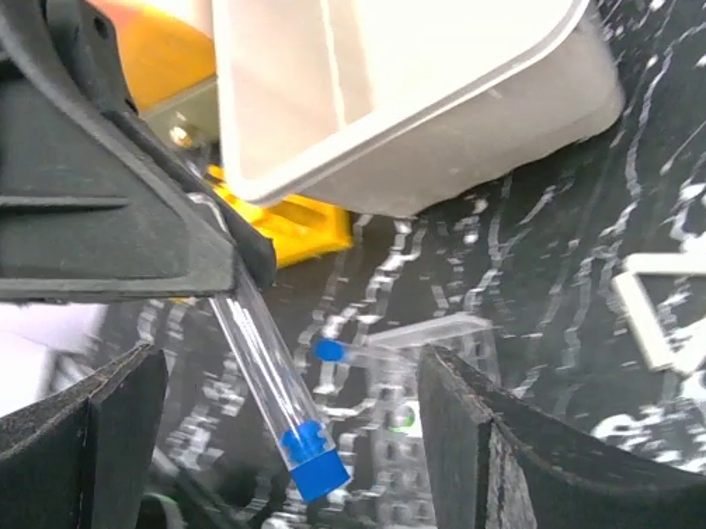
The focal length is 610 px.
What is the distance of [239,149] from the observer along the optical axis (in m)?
0.357

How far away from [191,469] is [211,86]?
342 mm

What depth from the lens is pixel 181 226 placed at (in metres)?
0.149

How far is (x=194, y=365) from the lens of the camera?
578 mm

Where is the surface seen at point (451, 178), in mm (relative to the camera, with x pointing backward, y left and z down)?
(-383, -60, -53)

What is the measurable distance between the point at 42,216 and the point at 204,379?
430mm

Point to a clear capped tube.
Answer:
[264,365]

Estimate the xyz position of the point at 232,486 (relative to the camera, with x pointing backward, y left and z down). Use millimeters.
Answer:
(-513, 104, 191)

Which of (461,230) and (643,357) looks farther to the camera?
(461,230)

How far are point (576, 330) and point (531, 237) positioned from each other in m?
0.065

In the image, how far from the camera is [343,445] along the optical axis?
17.61 inches

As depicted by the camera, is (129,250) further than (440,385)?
Yes

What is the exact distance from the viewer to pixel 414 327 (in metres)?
0.422

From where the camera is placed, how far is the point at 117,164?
0.504 ft

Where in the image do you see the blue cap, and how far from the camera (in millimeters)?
(316, 474), 139 millimeters

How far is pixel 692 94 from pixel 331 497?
13.67 inches

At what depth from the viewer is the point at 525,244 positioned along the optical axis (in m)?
0.389

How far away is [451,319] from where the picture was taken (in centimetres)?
40.8

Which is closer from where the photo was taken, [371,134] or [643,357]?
[371,134]
